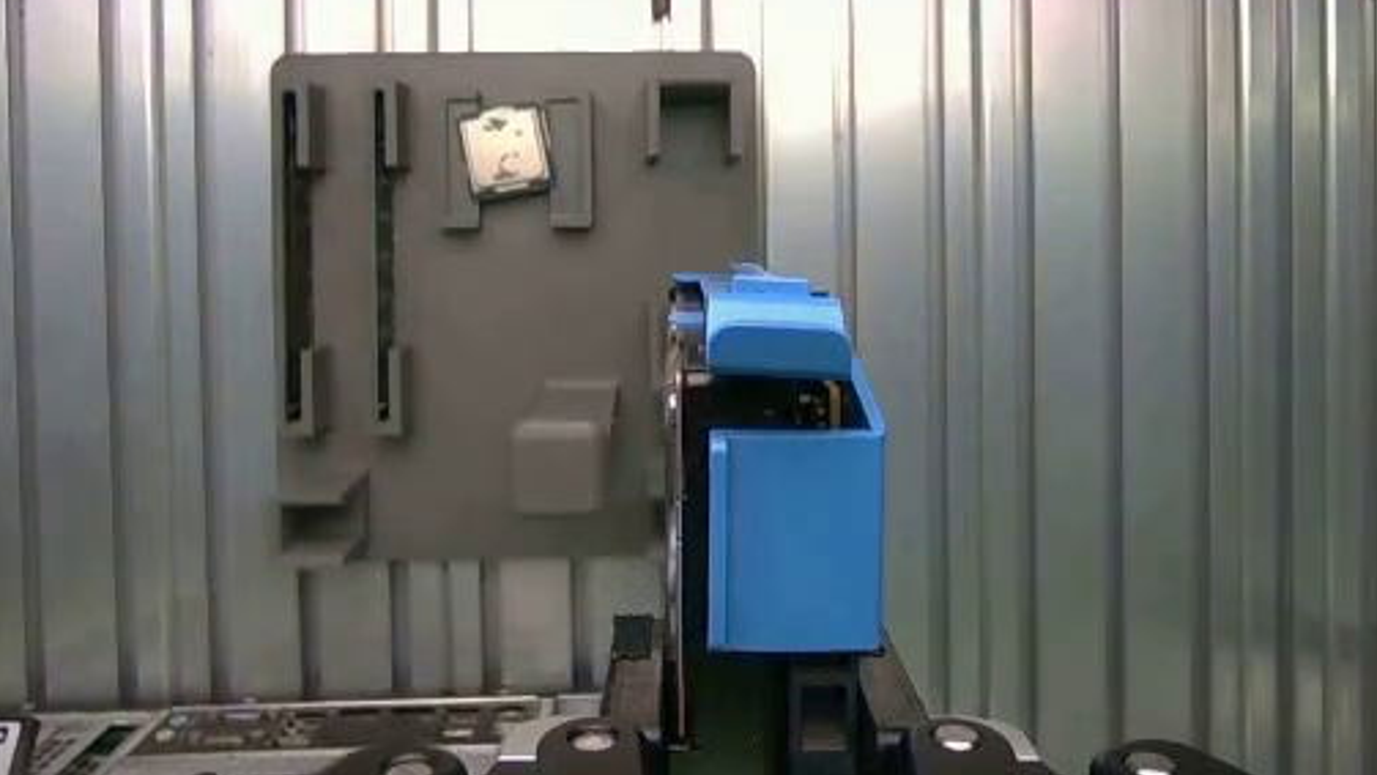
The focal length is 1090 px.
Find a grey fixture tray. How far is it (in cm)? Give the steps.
Pixel: (469, 338)
Opposite edges: (515, 55), (523, 553)
Apparent size = √((523 - 515)² + (553 - 55)²) = 498 px
Actual size ≈ 21.3 cm
Distance from the camera = focal length × actual size / apparent size = 1090 × 21.3 / 498 = 46.6 cm
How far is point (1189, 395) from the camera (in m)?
0.48
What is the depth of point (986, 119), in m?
0.48
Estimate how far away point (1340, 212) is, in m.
0.48
